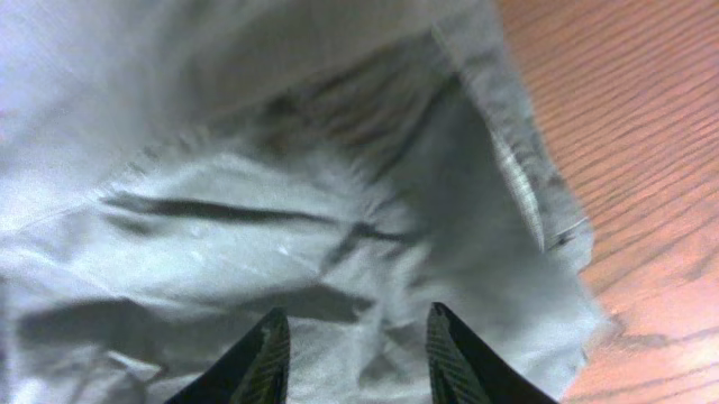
the point at <32, 66> range from camera = 135 millimetres
farther object (the point at <599, 121> | the point at <126, 64>) = the point at <599, 121>
shallower of the point at <140, 111> and the point at <406, 232> = the point at <140, 111>
range to the point at <144, 274> = 159 millimetres
depth of the point at <494, 77> = 156 millimetres
estimated 3D distance, the point at <144, 274> to the point at <140, 111> = 70 millimetres
